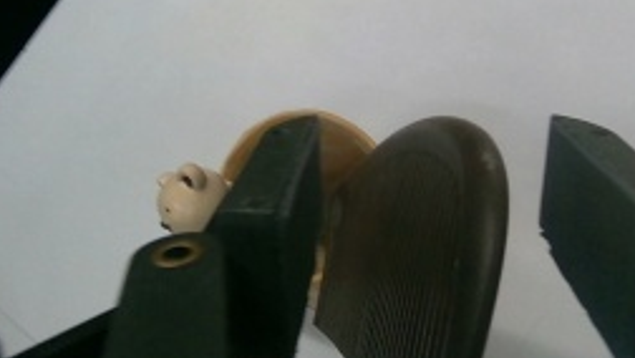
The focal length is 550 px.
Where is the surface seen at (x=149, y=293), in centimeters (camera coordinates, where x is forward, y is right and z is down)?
(6.7, -1.9, 1.3)

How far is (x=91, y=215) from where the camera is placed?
1.267 ft

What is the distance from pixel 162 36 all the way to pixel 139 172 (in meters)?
0.119

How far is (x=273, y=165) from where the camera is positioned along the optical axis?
90 mm

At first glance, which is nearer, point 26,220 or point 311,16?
point 311,16

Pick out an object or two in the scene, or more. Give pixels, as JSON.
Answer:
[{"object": "dark ribbed comb", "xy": [419, 258]}]

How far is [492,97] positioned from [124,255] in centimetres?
23.9

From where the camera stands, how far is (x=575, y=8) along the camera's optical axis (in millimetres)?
261

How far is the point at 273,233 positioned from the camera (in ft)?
0.246

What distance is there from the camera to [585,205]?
0.083 metres

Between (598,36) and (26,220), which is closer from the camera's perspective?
(598,36)

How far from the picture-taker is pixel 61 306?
364 millimetres

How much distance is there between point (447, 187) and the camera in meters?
0.080

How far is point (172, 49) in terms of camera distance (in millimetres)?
420

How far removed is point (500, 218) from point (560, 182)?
34 millimetres

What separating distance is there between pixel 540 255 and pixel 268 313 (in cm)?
17.9

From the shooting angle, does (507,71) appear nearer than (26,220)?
Yes

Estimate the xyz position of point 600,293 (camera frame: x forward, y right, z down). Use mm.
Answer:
(80, 43, 17)
